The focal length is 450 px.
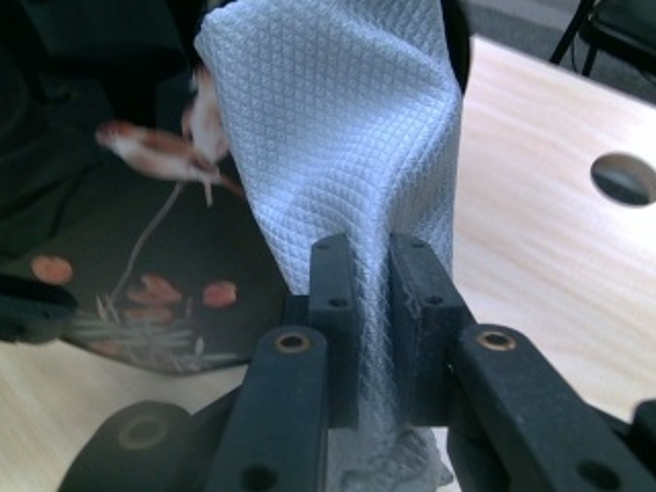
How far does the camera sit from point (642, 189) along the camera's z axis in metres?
0.325

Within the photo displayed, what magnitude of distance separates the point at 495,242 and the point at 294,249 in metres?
0.231

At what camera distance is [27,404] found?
0.266 metres

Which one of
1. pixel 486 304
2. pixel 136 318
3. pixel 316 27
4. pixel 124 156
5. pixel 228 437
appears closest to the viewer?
pixel 228 437

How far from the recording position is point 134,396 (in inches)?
10.49

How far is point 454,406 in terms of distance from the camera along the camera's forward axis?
0.076 m

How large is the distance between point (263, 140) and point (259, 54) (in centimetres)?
2.2

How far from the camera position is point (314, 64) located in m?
0.106

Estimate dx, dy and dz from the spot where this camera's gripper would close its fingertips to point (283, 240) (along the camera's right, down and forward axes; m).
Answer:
(-0.020, -0.008, 0.004)

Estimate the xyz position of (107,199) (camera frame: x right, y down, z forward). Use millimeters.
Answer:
(-82, -17, 165)

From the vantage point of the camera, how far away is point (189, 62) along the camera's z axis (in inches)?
5.17

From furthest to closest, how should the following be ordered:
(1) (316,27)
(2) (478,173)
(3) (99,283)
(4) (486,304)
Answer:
(2) (478,173), (4) (486,304), (3) (99,283), (1) (316,27)

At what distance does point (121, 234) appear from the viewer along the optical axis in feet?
0.586

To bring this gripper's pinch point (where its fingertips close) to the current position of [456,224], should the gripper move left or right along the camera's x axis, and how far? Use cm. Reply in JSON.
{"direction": "right", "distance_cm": 8.2}

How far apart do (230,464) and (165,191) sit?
13.5cm

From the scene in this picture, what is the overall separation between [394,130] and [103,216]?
0.392 ft

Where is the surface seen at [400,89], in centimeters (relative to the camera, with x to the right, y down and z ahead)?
(1.9, -4.0, 11.4)

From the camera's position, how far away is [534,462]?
0.157 ft

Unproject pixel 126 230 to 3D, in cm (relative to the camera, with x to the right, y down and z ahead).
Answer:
(-8.0, -0.6, 17.7)

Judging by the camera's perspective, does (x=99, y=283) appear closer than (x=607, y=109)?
Yes

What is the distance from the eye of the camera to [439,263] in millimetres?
87

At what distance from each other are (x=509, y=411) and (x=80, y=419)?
0.279 m

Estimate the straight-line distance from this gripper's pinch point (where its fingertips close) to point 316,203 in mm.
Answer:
21

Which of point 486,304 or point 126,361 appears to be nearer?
point 126,361

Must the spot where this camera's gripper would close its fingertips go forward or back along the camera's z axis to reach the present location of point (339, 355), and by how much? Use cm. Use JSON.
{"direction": "back", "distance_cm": 3.6}

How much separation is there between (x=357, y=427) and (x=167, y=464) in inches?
1.56
